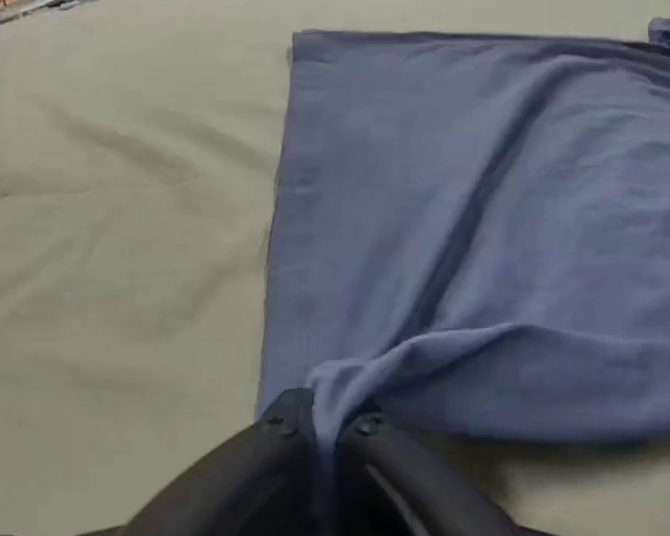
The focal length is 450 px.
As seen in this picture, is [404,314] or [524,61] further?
[524,61]

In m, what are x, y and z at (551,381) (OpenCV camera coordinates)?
(0.077, 0.043, 0.149)

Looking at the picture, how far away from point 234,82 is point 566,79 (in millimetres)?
319

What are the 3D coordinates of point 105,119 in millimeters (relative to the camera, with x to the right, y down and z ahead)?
(-211, -131, 363)

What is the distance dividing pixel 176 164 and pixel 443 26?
0.377 meters

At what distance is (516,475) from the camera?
0.502 ft

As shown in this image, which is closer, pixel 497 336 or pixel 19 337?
pixel 497 336

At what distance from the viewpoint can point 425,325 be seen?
201mm

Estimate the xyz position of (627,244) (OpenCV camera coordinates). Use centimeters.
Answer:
(16.6, -0.8, 22.5)

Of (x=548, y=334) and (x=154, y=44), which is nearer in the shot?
(x=548, y=334)

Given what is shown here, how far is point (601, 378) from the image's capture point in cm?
15.1

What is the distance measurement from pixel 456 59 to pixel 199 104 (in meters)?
0.255

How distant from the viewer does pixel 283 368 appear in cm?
19.0

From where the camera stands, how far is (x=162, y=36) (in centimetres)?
52.4

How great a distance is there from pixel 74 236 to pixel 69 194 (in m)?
0.050

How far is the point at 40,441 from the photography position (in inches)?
6.48

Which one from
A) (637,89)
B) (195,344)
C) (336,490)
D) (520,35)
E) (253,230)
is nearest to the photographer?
(336,490)

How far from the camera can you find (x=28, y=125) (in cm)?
37.4

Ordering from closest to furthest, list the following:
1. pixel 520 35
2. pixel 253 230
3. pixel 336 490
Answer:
pixel 336 490 → pixel 253 230 → pixel 520 35

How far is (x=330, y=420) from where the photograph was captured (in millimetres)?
105

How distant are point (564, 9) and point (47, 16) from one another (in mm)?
1044

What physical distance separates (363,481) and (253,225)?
7.34 inches

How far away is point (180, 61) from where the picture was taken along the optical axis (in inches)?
17.69
